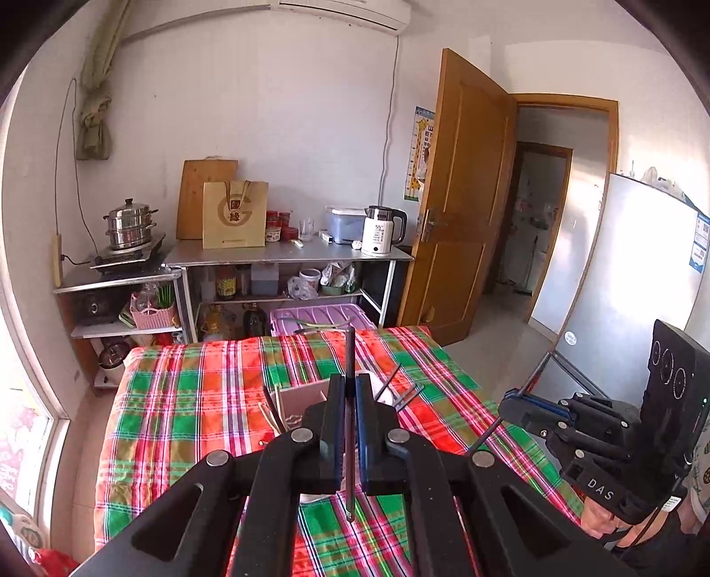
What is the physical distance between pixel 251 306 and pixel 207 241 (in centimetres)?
51.9

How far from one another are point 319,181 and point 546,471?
5.366ft

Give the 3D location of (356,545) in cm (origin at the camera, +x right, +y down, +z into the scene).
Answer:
(0.6, 30.4, 25.5)

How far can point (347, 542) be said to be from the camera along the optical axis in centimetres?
25.9

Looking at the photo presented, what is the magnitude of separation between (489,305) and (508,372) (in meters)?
1.24

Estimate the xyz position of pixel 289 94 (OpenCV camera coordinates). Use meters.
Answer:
(-0.349, -1.213, 1.144)

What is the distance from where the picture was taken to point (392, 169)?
1.59 m

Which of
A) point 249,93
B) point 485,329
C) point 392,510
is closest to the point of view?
point 392,510

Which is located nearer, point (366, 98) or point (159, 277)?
point (159, 277)

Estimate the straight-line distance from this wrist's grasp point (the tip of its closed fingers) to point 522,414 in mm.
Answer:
122

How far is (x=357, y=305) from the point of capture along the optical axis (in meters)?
1.70

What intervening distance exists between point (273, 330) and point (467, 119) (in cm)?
159.4

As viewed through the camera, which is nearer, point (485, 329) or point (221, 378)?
point (221, 378)

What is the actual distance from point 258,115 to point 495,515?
1664mm

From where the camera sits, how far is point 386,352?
65.5 centimetres

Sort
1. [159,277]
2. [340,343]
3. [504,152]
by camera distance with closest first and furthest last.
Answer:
[340,343]
[159,277]
[504,152]

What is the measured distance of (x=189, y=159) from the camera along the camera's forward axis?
3.656ft

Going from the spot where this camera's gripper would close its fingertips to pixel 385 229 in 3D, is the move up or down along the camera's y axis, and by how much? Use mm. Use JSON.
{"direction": "up", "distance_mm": 422}

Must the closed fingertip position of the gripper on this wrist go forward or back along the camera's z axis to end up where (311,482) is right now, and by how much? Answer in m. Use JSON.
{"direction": "back", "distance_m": 0.066}

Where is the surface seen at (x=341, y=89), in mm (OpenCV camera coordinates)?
(-63, -1305, 1218)

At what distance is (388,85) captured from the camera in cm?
127.6

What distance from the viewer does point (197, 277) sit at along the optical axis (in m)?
1.28

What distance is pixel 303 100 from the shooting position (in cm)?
119.3

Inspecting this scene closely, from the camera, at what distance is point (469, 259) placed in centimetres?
168.1

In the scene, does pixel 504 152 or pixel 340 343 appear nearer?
pixel 340 343

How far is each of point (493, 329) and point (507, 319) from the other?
1.351ft

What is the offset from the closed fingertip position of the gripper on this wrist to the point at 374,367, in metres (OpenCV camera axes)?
(0.051, 0.093, 0.470)
